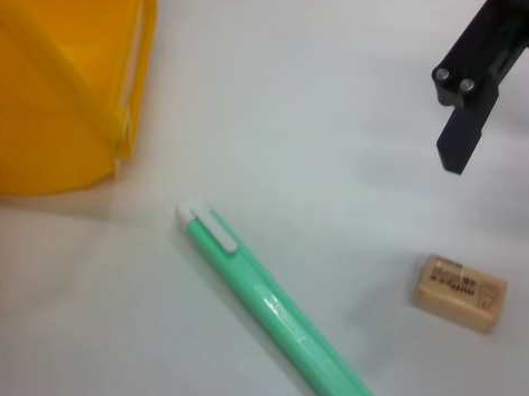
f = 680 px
The width of the eraser @ (459, 293) is 23 millimetres.
The distance from the camera to the eraser @ (459, 293) comes out to 277 millimetres.
